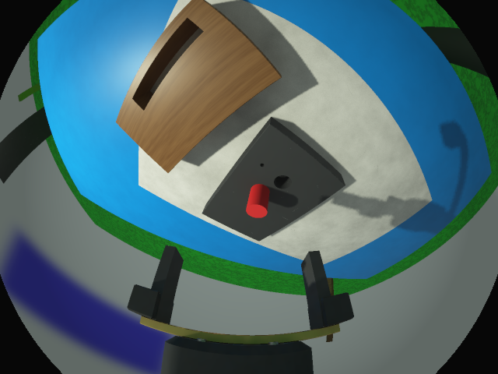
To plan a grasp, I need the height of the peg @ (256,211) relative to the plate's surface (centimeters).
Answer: 3.3
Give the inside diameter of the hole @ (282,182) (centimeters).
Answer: 2.1
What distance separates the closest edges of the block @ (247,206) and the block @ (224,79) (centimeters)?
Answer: 3.0
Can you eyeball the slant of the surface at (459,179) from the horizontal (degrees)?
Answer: 0
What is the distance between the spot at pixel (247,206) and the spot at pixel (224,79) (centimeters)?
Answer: 13.3
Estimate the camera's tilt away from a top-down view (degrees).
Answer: 44
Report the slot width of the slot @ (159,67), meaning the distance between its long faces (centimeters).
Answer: 2.2
